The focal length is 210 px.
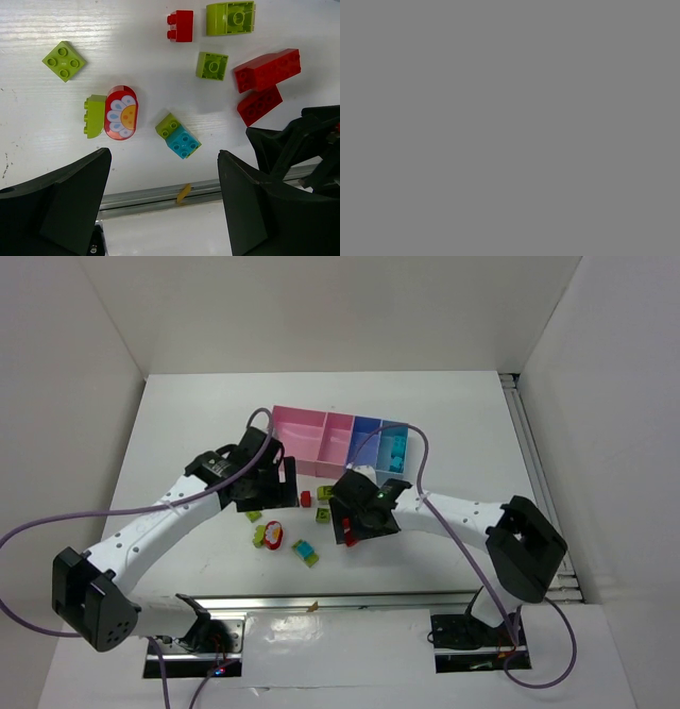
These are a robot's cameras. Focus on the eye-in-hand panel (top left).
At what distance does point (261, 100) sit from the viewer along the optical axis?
297 millimetres

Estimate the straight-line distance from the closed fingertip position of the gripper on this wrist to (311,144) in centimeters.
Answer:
12.4

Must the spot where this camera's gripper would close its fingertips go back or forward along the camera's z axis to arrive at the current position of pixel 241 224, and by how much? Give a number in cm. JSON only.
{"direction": "back", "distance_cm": 5.4}

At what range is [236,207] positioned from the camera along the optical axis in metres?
0.103

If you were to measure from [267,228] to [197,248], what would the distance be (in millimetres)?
403

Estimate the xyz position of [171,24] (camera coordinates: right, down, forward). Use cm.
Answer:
(0.2, -12.3, 24.2)

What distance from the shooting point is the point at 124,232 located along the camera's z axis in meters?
0.357

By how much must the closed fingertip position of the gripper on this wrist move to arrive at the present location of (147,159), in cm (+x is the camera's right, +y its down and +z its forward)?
(-2.8, 2.8, 16.9)

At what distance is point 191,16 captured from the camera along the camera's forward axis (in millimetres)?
225

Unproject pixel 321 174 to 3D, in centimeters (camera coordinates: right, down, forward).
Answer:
(14.1, 4.1, 19.1)

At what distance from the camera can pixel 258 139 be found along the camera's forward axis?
0.250m

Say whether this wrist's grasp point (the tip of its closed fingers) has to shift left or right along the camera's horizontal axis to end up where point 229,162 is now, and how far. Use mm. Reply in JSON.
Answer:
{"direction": "right", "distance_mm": 39}

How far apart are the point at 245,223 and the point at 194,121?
0.226 m

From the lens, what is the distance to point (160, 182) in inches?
13.38

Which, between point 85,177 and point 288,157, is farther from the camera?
point 288,157

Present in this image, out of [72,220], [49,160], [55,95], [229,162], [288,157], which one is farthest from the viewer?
[49,160]

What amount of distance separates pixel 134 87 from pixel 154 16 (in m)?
0.088

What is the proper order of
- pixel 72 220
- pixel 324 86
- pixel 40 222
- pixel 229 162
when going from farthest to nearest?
pixel 324 86, pixel 229 162, pixel 72 220, pixel 40 222

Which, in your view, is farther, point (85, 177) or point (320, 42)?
point (320, 42)

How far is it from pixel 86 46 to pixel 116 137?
0.370 ft

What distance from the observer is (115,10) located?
0.768 ft

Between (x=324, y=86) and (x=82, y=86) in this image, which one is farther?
(x=324, y=86)

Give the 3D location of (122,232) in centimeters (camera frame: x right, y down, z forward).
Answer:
(-8.1, 17.5, 35.6)

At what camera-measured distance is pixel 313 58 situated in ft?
1.017

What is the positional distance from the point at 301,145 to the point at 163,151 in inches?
7.58

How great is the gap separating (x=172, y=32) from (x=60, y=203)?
8.34 inches

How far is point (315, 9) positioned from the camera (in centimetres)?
28.1
